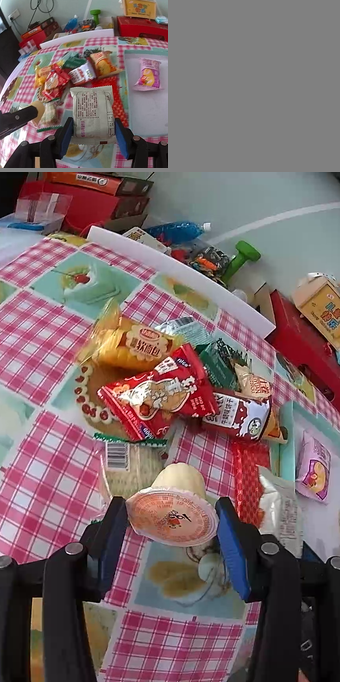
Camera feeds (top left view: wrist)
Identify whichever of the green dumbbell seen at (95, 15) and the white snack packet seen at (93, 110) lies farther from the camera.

the green dumbbell

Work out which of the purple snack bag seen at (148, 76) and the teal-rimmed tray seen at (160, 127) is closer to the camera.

the teal-rimmed tray

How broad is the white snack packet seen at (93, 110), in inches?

~1.9 inches

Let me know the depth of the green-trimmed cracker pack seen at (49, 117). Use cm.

~18.9 centimetres

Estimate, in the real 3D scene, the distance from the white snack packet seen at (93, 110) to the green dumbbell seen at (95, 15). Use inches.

~25.9 inches

